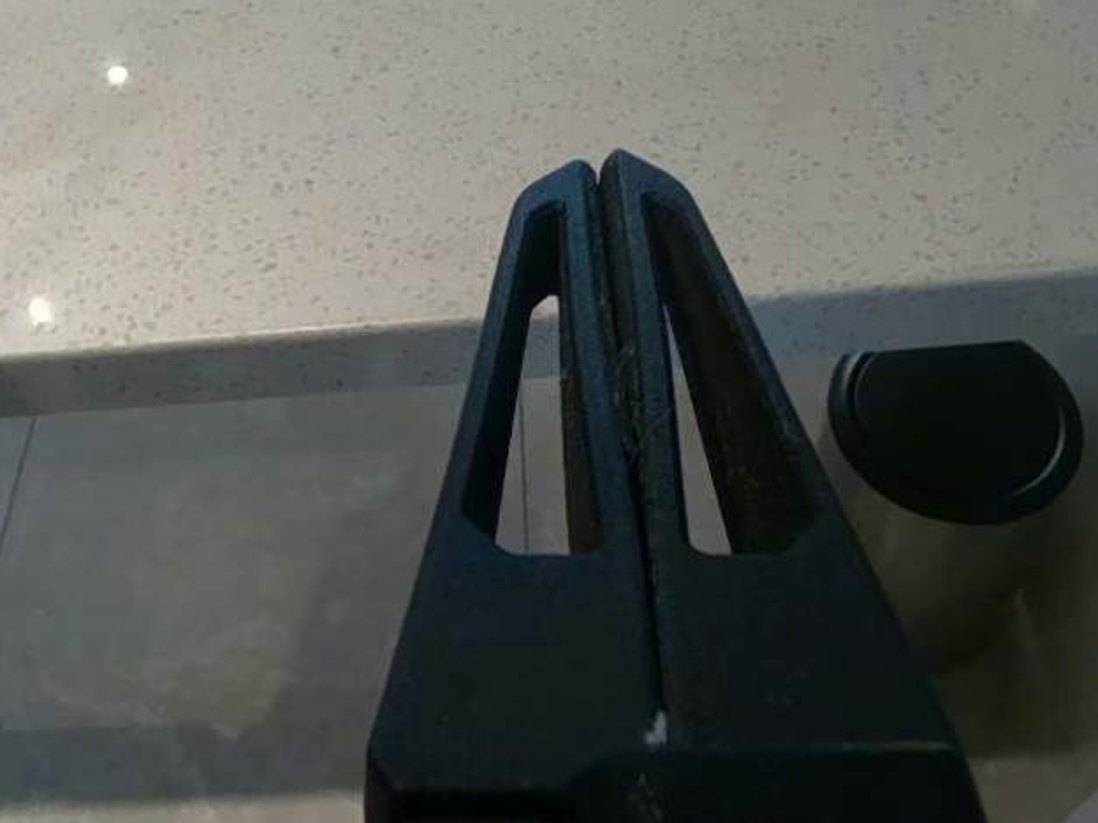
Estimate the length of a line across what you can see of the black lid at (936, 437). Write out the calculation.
Actual span ≈ 19.3 cm
Endpoints: (838, 445), (1080, 426)
Span in the image = √((1080 - 838)² + (445 - 426)²) = 243 px
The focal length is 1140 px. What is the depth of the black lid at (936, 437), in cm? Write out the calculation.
Distance from the camera = focal length · actual span / span in the image = 1140 · 19.3 / 243 = 90.5 cm
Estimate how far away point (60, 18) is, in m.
0.506
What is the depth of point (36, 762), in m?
1.089
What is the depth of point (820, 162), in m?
0.413
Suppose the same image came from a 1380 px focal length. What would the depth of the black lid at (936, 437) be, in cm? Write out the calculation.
Distance from the camera = focal length · actual span / span in the image = 1380 · 19.3 / 243 = 109.6 cm
